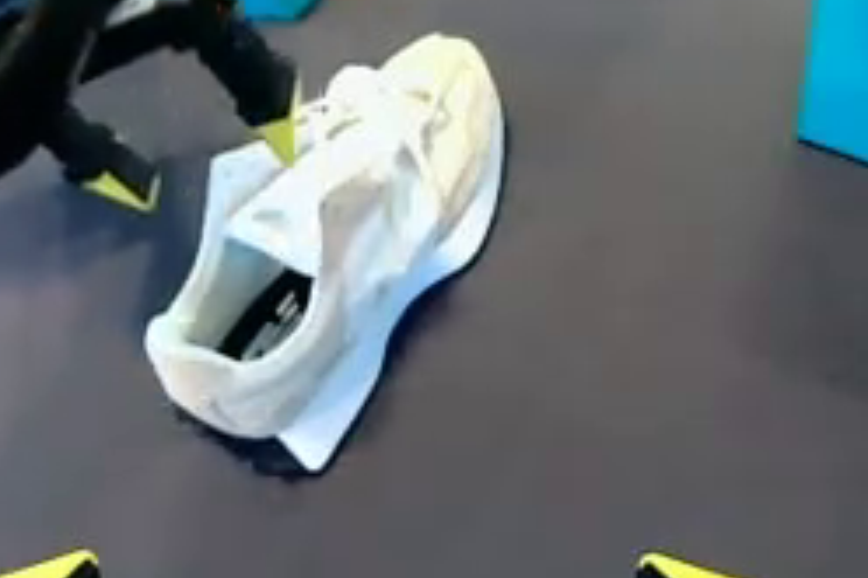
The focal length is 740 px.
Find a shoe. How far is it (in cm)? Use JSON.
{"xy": [316, 246], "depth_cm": 36.0}
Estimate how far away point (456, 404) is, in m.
0.40
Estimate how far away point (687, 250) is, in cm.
39.4
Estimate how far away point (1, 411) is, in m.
0.53
